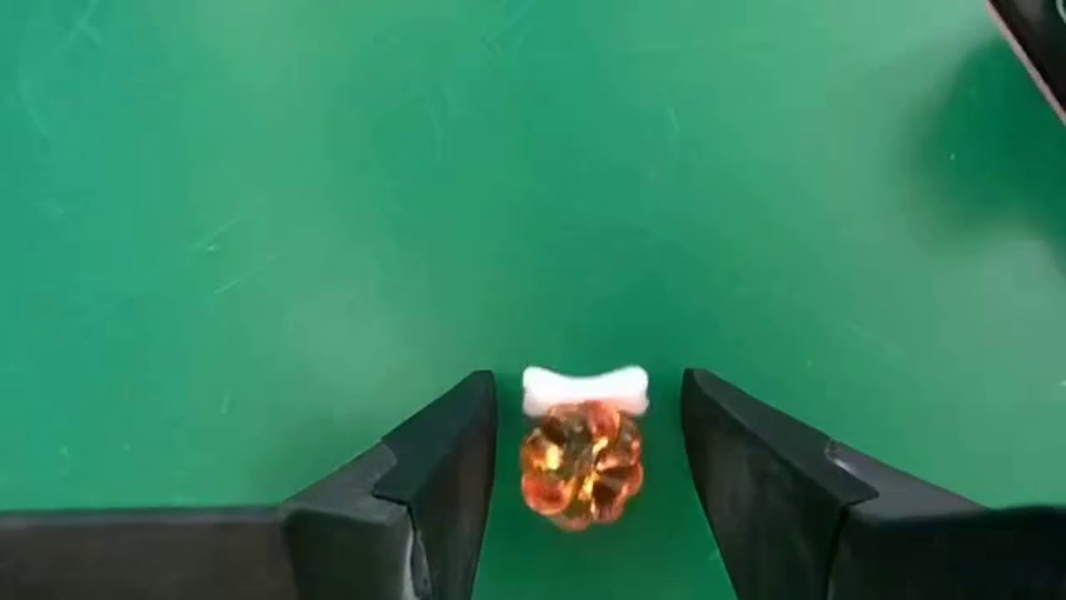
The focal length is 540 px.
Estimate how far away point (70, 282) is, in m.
0.113
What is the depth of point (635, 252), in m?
0.110
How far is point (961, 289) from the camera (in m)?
0.106
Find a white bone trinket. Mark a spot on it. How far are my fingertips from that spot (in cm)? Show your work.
Where the fingertips would meet: pixel (588, 400), depth: about 11.0 cm
White bone trinket: pixel (583, 387), depth: about 10.3 cm
Forward = object depth - fingertip depth = 10.3 - 11.0 = -0.7 cm
Right of the fingertips: about -0.1 cm
Down from the fingertips: about -0.3 cm
Straight-line distance = sqrt(forward^2 + right^2 + down^2) = sqrt((-0.7)^2 + (-0.1)^2 + (-0.3)^2) = 0.8 cm
